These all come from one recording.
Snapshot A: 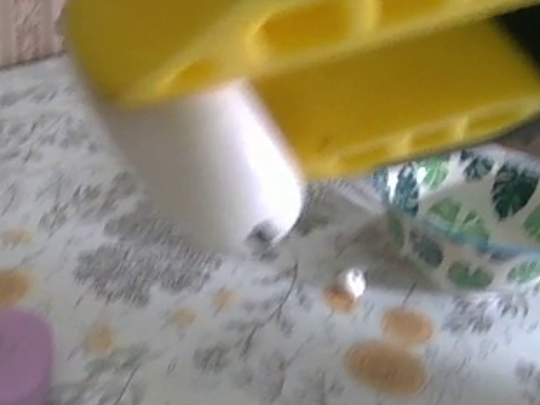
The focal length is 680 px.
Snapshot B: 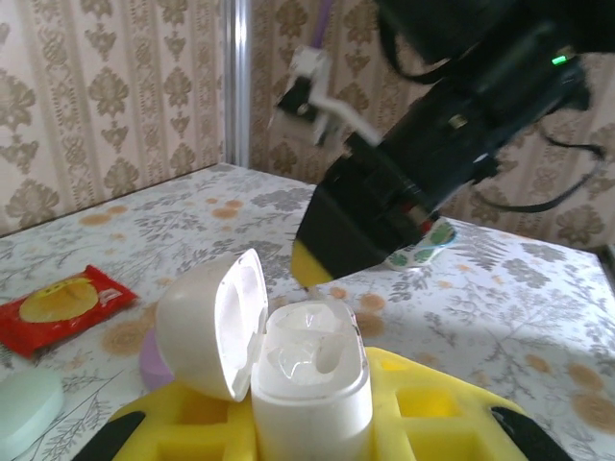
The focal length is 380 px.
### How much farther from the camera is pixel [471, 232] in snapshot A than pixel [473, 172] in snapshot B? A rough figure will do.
24cm

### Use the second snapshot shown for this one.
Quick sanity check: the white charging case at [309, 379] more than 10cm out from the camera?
no

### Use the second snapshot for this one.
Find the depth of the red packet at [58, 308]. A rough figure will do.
33cm

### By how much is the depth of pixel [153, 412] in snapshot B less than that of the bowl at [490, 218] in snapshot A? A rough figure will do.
39cm

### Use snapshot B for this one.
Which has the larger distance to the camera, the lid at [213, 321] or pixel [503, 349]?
pixel [503, 349]

